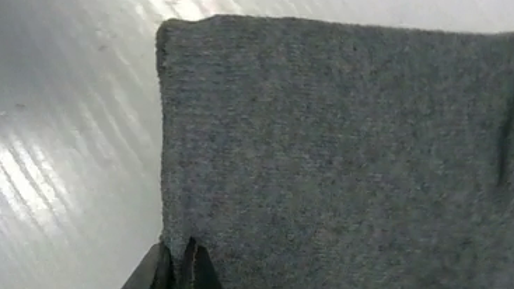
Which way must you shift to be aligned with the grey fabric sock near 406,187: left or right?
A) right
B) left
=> A
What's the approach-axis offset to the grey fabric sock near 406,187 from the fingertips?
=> 0.7 inches.
